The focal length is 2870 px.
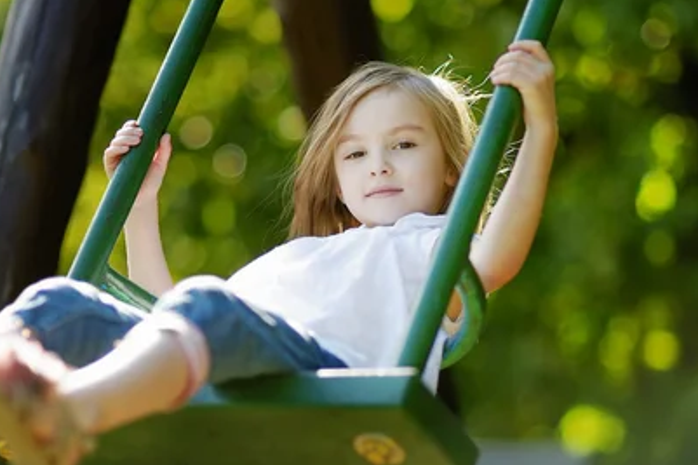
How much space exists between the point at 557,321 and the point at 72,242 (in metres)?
2.87

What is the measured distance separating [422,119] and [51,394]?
2.42 metres

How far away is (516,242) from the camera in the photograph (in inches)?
210

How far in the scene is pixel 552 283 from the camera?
43.4 ft

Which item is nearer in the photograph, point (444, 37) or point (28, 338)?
point (28, 338)

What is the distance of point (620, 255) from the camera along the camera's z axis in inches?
516

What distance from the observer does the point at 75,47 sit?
22.6 feet

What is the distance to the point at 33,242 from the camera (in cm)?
668

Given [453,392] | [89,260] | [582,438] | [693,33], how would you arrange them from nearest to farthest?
1. [89,260]
2. [453,392]
3. [693,33]
4. [582,438]

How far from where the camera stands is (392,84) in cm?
616

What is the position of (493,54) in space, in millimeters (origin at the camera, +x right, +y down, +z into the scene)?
(644, -791, 12814)

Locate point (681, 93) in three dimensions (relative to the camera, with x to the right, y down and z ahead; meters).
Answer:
(1.49, -0.62, 12.90)

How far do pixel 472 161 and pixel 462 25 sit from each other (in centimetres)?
858

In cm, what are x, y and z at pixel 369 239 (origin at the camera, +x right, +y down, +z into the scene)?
(4, 1, 571)

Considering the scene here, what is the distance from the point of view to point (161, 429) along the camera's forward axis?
4.49m

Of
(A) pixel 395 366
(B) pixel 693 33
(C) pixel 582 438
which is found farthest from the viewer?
(C) pixel 582 438

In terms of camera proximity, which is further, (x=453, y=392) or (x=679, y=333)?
(x=679, y=333)

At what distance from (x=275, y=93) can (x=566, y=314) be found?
181 cm

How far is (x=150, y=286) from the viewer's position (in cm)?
638

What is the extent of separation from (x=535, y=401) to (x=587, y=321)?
0.53 m

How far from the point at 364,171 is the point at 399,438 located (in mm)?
1814

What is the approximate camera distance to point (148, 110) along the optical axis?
5.90 m

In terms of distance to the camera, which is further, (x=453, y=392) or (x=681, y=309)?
(x=681, y=309)
